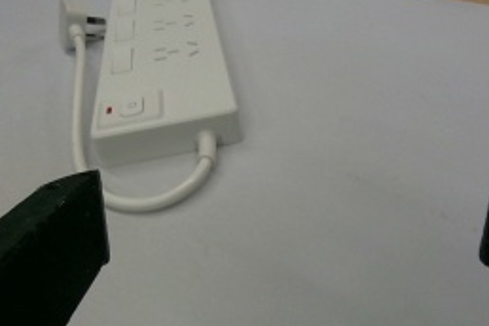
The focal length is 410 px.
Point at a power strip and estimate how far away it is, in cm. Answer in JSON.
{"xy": [163, 91], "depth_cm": 25.3}
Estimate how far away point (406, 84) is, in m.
0.278
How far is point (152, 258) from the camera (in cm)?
19.9
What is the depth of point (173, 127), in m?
0.234
